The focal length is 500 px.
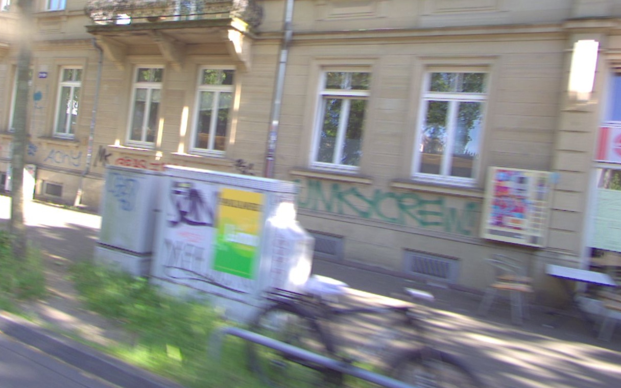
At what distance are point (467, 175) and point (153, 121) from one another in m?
8.02

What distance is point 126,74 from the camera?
1188 cm

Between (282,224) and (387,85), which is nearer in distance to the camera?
(282,224)

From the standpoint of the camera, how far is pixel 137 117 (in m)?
12.4

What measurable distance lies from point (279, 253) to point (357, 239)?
4.65m

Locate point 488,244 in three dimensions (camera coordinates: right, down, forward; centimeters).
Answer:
(282, 77, 860)

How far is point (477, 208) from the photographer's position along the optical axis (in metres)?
8.71

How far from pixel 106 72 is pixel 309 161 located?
602 cm

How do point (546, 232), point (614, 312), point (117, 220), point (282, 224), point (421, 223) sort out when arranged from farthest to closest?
point (421, 223) → point (546, 232) → point (614, 312) → point (117, 220) → point (282, 224)

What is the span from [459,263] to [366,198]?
1887 millimetres

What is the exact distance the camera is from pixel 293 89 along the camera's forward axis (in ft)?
33.2

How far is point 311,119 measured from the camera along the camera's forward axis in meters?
9.96

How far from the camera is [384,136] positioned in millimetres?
9364

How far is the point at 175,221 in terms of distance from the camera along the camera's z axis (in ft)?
17.7

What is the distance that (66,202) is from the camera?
1258cm

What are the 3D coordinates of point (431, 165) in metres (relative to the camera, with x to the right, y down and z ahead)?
(2.10, -0.48, 9.26)

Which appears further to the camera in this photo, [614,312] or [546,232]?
[546,232]

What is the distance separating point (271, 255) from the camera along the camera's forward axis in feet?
16.3

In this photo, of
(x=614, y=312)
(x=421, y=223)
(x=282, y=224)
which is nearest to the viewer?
(x=282, y=224)

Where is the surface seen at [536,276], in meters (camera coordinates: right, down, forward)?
(3.34, 1.19, 8.10)

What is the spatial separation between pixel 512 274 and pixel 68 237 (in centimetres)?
749

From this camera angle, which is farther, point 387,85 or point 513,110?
point 387,85

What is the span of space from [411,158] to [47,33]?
35.2ft
